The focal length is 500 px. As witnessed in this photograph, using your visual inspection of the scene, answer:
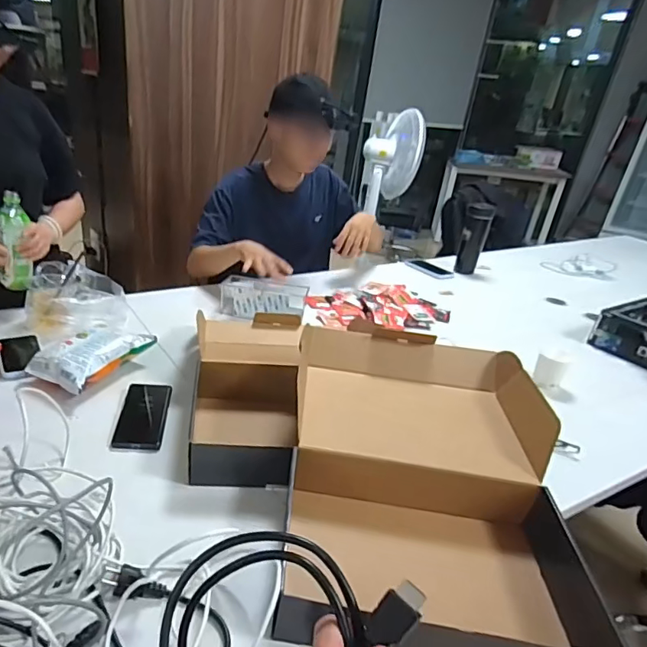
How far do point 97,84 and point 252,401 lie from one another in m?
1.794

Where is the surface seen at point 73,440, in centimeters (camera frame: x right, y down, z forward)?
(-38.5, 18.1, 71.1)

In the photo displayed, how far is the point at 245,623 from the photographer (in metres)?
0.508

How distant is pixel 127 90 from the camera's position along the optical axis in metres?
1.798

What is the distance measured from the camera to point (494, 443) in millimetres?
761

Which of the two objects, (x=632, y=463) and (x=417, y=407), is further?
(x=632, y=463)

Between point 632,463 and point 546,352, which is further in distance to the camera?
point 546,352

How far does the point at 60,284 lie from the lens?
103.0 cm

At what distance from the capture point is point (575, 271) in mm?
1953

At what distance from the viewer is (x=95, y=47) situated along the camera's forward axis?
1.959m

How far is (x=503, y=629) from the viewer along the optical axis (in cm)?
56.8

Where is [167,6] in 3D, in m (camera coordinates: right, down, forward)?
(-0.545, -1.059, 1.776)

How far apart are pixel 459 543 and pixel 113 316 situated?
33.66 inches

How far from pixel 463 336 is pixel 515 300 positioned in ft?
1.365

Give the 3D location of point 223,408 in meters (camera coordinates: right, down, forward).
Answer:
(-0.181, 0.156, 0.869)

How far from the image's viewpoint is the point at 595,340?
1.359 metres

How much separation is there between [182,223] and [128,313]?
104.2 cm

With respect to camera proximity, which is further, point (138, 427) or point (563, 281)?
point (563, 281)

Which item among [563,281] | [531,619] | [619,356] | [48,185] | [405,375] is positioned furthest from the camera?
[563,281]

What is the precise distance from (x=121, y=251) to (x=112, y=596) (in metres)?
1.962

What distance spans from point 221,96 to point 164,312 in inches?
45.91

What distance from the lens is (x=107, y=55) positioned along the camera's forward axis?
1.943 metres

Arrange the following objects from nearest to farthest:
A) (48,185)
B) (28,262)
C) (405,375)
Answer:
(405,375) → (28,262) → (48,185)
